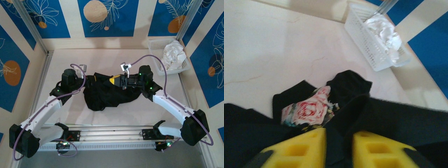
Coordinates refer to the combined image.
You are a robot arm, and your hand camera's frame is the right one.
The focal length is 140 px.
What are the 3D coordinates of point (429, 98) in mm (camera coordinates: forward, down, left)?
(665, 73, -456)

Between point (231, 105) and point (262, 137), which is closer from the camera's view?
point (262, 137)

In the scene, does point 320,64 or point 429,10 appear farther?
point 429,10

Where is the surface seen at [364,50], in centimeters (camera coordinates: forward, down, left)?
(62.6, -15.3, -13.1)

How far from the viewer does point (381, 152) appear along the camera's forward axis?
0.072 meters

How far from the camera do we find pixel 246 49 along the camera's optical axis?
340 millimetres

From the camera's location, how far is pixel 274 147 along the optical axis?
66 millimetres

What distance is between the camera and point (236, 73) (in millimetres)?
300

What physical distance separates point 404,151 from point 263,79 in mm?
337

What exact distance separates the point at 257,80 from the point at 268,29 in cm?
18.2

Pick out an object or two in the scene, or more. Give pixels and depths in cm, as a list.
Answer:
- basket (364, 35): 59.4 cm

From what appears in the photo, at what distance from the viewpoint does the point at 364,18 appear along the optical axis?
0.741 meters

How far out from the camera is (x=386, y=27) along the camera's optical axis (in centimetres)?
67.3

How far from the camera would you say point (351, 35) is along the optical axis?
0.654 m

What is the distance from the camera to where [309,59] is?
446mm

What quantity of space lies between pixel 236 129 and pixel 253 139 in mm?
28

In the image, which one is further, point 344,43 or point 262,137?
point 344,43
